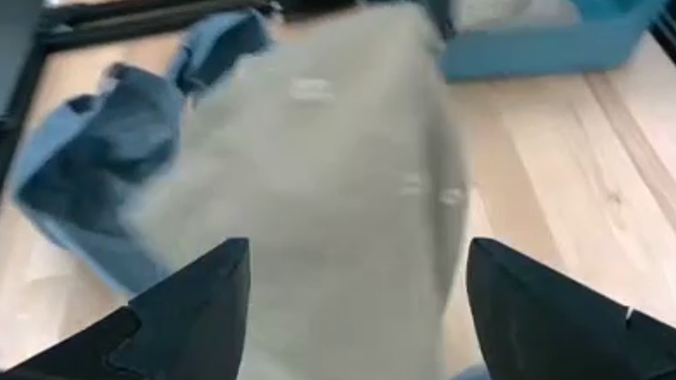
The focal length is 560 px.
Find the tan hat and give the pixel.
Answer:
(343,196)

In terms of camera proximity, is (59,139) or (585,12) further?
(585,12)

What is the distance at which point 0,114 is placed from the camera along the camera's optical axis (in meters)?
0.613

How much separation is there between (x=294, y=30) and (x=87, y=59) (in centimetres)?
27.3

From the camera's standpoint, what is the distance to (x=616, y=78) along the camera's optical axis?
58.8 cm

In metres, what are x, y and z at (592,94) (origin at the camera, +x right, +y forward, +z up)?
(0.258, 0.577, 0.098)

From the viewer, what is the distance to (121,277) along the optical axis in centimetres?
46.9

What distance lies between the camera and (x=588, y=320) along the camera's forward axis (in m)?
0.073

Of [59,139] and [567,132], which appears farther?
[567,132]

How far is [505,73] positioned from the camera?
1.920ft

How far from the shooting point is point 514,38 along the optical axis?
54.2 centimetres

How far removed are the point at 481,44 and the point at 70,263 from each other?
444 millimetres

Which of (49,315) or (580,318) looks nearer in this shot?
(580,318)

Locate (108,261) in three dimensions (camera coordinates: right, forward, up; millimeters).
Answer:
(-198, 473, -61)

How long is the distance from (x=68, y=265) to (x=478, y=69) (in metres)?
0.445

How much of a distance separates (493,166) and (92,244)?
368 millimetres

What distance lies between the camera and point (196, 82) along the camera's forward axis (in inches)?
23.04

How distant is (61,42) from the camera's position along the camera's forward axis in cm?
71.1
